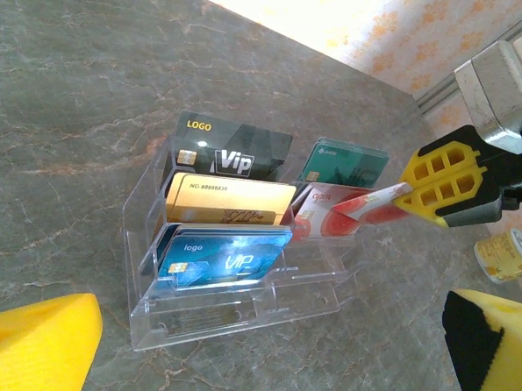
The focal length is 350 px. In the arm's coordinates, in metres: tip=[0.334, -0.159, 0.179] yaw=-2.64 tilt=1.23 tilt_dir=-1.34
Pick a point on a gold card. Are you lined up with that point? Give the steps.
Gold card: at (199, 198)
Spot straight below the gripper: (104, 388)
Offset right in the picture ≈ 0.007 m
Offset up in the picture ≈ 0.091 m
Picture right, in the arm's axes = (cos(yaw), sin(yaw)) = (cos(-2.64), sin(-2.64)) = (-0.877, -0.481)
Picture up, in the arm's axes = (-sin(yaw), cos(yaw)) = (0.481, -0.877)
Move = offset right * picture right + offset up * picture up = 0.007 * (-0.877, -0.481) + 0.091 * (0.481, -0.877) = (0.038, -0.083) m
Goal = tip + move = (0.334, -0.159) + (0.038, -0.083) = (0.372, -0.242) m
Distance to move = sqrt(0.038^2 + (-0.083)^2) = 0.091 m
Lined up (within 0.02 m)? 0.091 >= 0.02, so no
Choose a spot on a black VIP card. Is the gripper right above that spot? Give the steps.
Black VIP card: at (211, 145)
Spot straight below the gripper: (104, 388)
Offset right in the picture ≈ 0.004 m
Offset up in the picture ≈ 0.119 m
Picture right, in the arm's axes = (cos(yaw), sin(yaw)) = (cos(-2.64), sin(-2.64)) = (-0.877, -0.481)
Picture up, in the arm's axes = (-sin(yaw), cos(yaw)) = (0.481, -0.877)
Move = offset right * picture right + offset up * picture up = 0.004 * (-0.877, -0.481) + 0.119 * (0.481, -0.877) = (0.054, -0.106) m
Goal = tip + move = (0.334, -0.159) + (0.054, -0.106) = (0.388, -0.265) m
Distance to move = sqrt(0.054^2 + (-0.106)^2) = 0.119 m
Lined up (within 0.02 m)? 0.119 >= 0.02, so no
